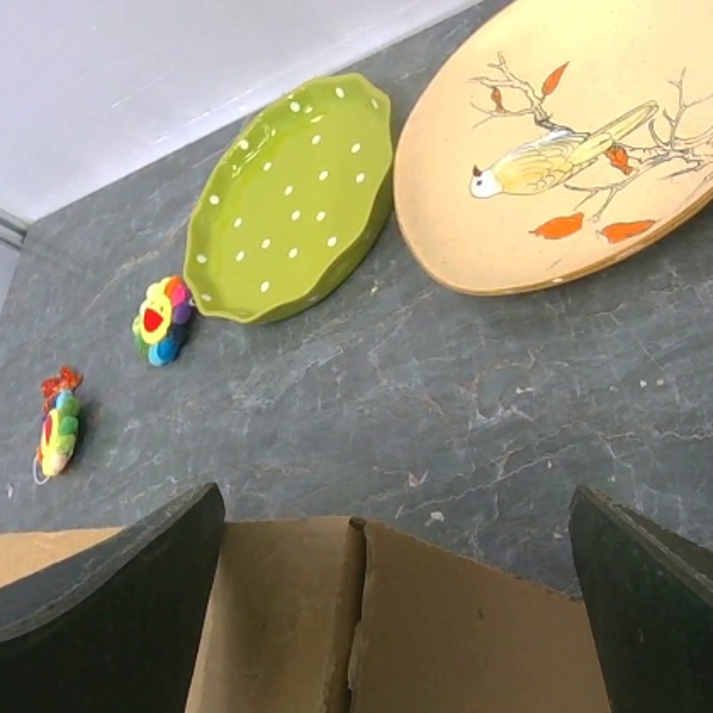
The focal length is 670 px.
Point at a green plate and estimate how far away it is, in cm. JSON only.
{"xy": [294, 204], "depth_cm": 47.0}
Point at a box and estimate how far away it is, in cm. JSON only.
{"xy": [381, 674], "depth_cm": 11.6}
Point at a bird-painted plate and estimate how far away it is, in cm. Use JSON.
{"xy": [584, 126], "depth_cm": 34.7}
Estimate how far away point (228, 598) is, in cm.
12.9
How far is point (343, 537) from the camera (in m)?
0.12
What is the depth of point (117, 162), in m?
0.67
